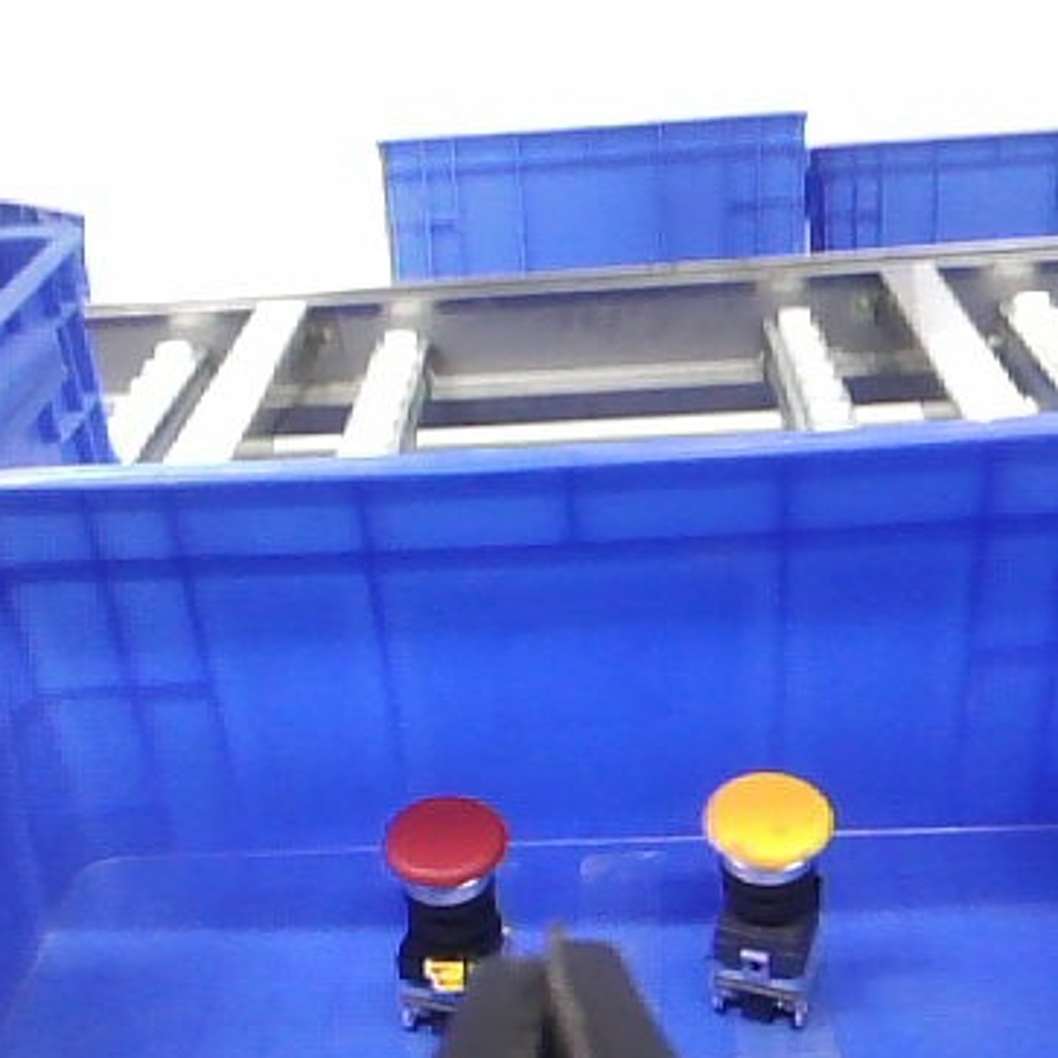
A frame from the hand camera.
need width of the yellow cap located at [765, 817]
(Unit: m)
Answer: ~0.039 metres.
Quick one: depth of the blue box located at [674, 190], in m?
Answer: ~1.496 metres.
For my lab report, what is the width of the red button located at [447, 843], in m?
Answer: ~0.037 metres.
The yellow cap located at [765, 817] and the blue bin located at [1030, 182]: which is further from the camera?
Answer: The blue bin.
